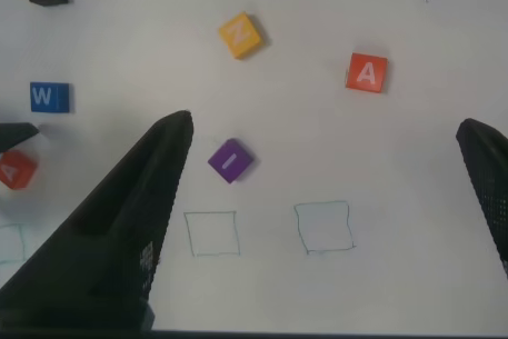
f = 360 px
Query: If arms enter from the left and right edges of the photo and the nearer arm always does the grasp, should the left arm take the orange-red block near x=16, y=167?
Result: Yes
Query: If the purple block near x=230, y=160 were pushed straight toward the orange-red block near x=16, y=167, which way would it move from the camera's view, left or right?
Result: Left
